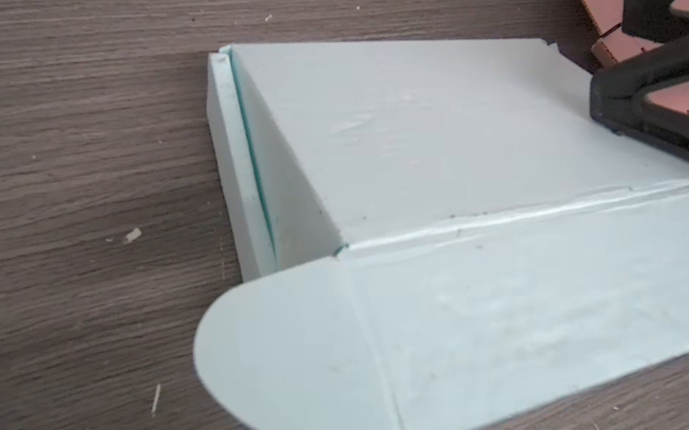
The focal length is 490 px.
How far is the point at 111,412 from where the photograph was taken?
159 millimetres

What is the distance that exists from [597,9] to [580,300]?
0.243 meters

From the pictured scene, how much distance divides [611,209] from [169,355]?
0.148 m

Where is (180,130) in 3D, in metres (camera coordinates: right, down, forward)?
(-0.068, -0.031, 0.201)

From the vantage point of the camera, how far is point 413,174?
130 mm

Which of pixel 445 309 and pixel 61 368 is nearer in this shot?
pixel 445 309

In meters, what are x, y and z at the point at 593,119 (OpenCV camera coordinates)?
(0.086, -0.030, 0.179)

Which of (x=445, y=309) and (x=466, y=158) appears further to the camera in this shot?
(x=466, y=158)

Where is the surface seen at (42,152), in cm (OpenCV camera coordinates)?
(-11.3, -2.1, 18.0)

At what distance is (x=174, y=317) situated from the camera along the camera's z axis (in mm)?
176

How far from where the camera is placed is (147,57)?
206mm

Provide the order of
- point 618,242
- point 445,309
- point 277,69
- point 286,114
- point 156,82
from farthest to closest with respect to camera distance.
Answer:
point 156,82, point 277,69, point 286,114, point 618,242, point 445,309

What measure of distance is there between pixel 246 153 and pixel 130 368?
82 mm

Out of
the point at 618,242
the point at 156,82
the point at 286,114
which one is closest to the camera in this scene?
the point at 618,242

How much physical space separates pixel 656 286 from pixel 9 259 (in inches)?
7.75

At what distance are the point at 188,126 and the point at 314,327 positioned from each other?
138mm

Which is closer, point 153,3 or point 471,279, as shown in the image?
point 471,279

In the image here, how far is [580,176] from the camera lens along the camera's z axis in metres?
0.143

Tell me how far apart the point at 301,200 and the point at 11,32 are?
14.8 cm

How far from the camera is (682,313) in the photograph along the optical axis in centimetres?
11.6

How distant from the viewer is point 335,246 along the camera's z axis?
107 mm

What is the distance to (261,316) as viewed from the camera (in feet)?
0.292

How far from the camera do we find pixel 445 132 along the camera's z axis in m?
0.153
